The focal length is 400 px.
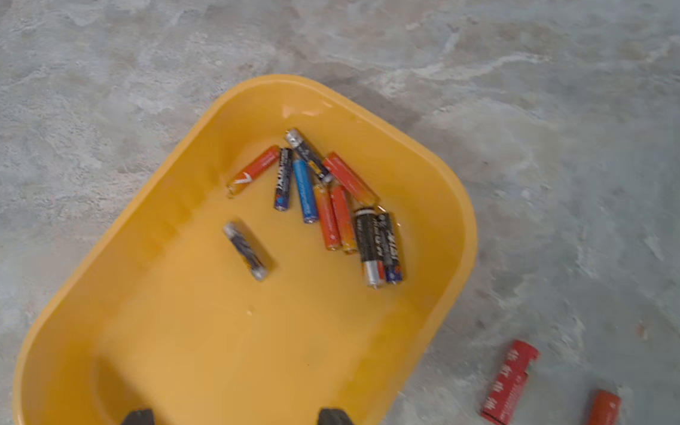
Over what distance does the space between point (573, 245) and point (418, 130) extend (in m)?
0.119

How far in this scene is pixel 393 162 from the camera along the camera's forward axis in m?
0.264

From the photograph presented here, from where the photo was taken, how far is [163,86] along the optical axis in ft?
1.036

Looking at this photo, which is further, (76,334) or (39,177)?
(39,177)

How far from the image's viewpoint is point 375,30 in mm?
346

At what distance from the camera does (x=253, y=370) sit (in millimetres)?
260

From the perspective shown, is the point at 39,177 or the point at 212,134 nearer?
the point at 212,134

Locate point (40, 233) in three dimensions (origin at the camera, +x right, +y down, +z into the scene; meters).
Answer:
(-0.233, 0.017, 0.269)

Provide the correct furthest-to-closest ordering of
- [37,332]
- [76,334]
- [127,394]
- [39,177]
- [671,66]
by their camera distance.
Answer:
[671,66] > [39,177] > [127,394] > [76,334] > [37,332]

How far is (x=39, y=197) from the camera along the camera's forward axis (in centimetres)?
27.7

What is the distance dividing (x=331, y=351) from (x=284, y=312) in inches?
1.46

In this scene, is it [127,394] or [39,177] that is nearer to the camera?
[127,394]

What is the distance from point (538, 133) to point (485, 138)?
0.116 ft

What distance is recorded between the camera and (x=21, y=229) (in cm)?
26.8

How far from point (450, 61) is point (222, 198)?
203mm

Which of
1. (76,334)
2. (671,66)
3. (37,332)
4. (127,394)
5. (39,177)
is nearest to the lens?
(37,332)

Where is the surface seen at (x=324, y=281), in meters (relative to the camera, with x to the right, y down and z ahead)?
(-0.013, 0.044, 0.281)

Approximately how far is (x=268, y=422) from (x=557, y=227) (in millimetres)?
222

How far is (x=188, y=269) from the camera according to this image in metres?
0.273

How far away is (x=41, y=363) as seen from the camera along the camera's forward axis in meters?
0.198

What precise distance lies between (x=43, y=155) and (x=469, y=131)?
338mm

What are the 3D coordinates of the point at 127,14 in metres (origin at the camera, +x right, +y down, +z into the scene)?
(-0.196, -0.173, 0.334)

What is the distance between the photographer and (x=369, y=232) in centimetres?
28.1
